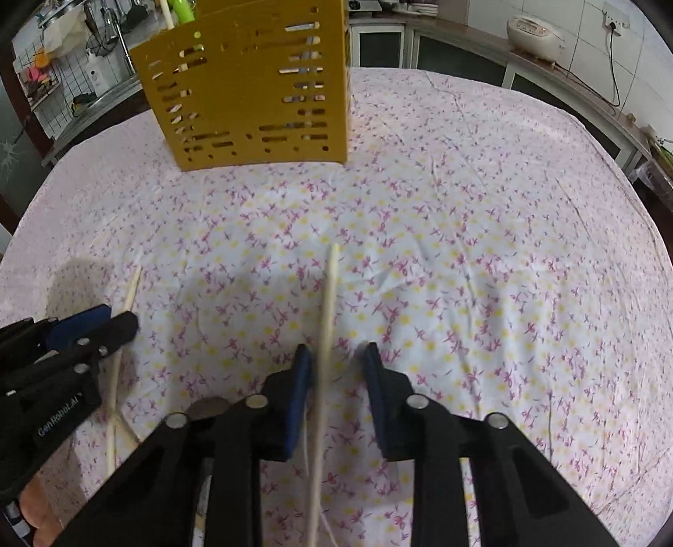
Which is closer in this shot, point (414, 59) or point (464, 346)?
point (464, 346)

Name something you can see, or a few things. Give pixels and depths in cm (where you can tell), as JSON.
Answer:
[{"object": "rice cooker", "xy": [535, 37]}, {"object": "yellow slotted utensil holder", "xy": [256, 89], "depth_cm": 14.3}]

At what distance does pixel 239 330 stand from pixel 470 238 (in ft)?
0.48

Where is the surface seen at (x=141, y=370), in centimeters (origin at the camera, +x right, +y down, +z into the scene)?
(-11.3, 5.5, 11.9)

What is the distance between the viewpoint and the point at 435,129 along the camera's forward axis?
21.7cm

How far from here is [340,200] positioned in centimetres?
17.2

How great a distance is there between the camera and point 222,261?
153mm

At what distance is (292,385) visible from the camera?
0.294 ft

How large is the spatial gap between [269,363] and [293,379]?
3.4 cm

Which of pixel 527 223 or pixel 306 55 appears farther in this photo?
pixel 527 223

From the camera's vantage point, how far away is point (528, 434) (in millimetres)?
94

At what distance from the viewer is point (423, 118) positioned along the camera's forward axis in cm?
22.6

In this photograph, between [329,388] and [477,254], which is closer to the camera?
[329,388]

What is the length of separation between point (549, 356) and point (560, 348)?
0.01 m

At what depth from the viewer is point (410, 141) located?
0.673ft

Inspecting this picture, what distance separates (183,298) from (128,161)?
8.95 inches

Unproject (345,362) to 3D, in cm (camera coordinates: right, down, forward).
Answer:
(0.4, 4.2, 12.2)

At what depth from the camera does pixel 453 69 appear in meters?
0.83
